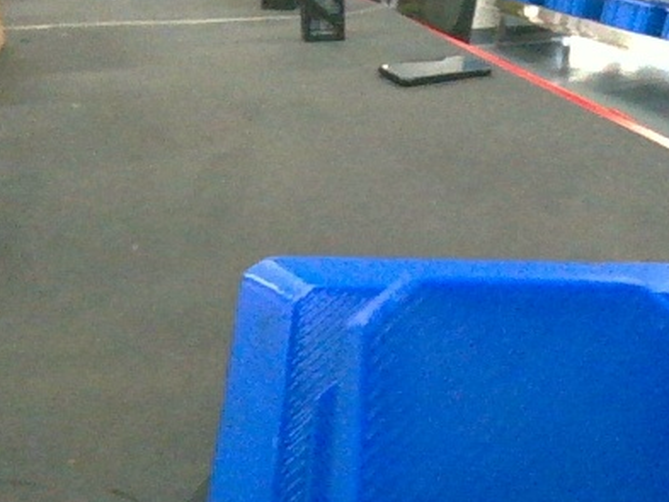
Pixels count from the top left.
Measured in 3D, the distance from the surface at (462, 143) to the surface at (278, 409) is 76.8 centimeters.
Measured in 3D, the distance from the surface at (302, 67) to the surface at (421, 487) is 107.6 centimeters.
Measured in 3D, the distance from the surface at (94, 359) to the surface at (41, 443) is 7.5 centimeters.
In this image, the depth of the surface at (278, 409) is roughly 7.2 centimeters.
